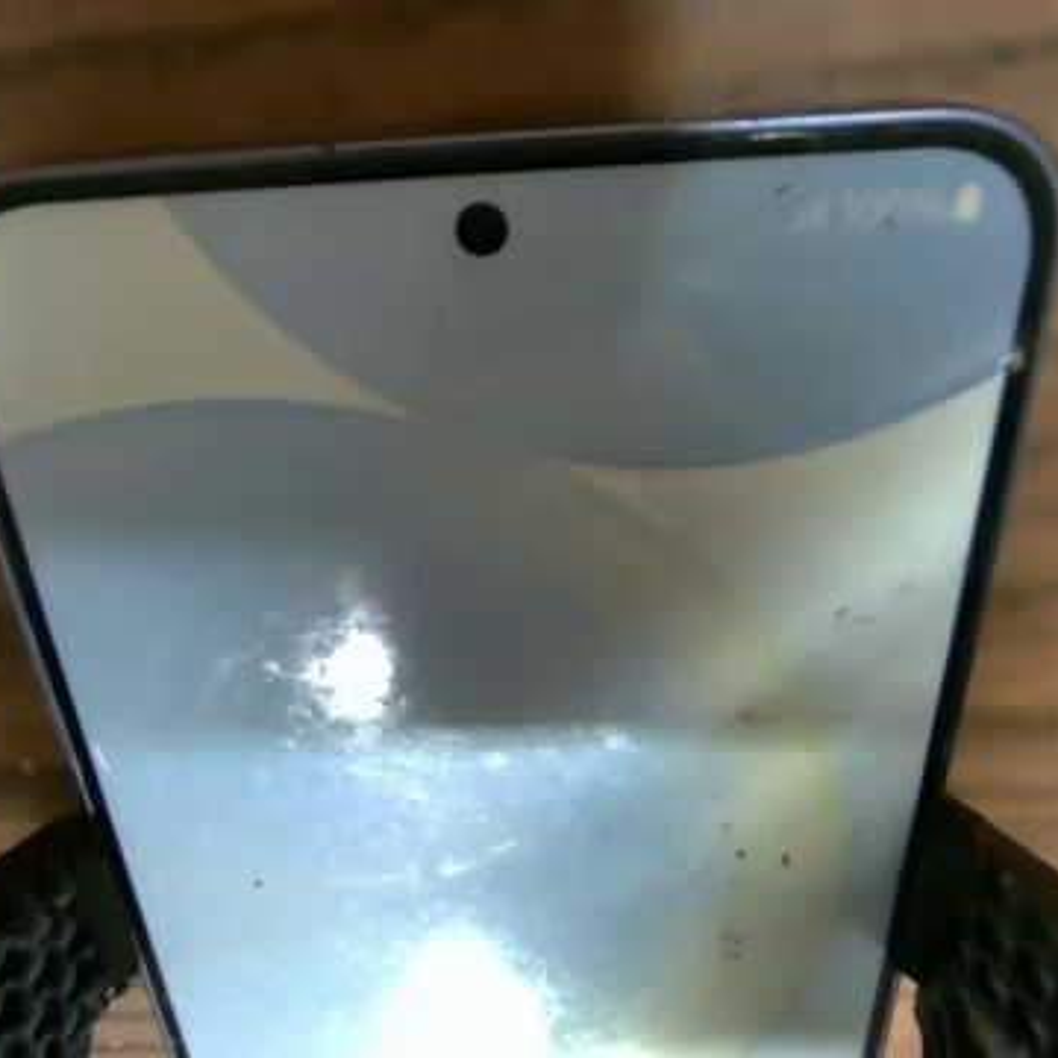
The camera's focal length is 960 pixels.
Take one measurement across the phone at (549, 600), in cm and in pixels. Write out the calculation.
Physical size ≈ 7.7 cm
Opposite edges: (26, 632), (985, 575)
Size in pixels = √((985 − 26)² + (632 − 575)²) = 961 px
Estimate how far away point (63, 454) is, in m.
0.070
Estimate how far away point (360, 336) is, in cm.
6.6
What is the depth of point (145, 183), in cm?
6.3
